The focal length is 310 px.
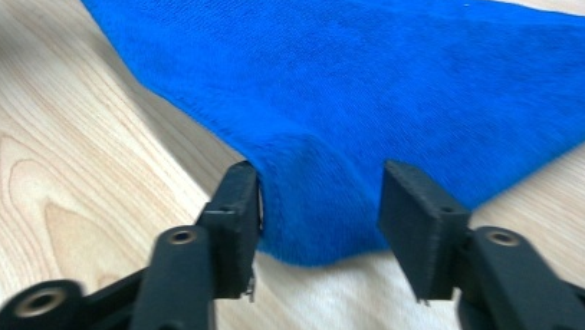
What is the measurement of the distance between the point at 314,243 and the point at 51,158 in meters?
0.164

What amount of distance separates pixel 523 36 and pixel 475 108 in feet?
0.213

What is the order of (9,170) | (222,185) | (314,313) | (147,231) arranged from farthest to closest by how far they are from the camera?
(9,170) > (147,231) > (314,313) > (222,185)

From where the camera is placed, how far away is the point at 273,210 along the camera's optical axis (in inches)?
3.97

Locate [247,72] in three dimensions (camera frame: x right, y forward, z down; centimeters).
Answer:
(-2.7, 18.7, -5.6)

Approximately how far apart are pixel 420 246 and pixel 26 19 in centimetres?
35.1

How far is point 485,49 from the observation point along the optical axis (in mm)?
181

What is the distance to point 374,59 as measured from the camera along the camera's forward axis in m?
0.185

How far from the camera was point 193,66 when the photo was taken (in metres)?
0.187

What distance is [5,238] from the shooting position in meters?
0.155

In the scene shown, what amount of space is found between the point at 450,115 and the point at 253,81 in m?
0.110

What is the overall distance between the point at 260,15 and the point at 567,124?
0.183 m

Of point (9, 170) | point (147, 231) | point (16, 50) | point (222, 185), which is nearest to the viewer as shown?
point (222, 185)

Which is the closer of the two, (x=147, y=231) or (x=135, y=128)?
(x=147, y=231)

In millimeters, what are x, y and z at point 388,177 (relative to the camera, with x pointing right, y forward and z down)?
(29, 93, 4)

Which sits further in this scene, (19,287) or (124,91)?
(124,91)

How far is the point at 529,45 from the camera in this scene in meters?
0.179

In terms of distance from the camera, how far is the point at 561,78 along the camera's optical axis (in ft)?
0.551

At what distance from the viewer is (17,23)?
263 millimetres

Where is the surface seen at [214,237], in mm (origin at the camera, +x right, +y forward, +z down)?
(-18, 72, 17)

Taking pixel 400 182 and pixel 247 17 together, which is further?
pixel 247 17

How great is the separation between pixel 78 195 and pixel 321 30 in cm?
17.0

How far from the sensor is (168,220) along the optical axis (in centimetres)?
15.2
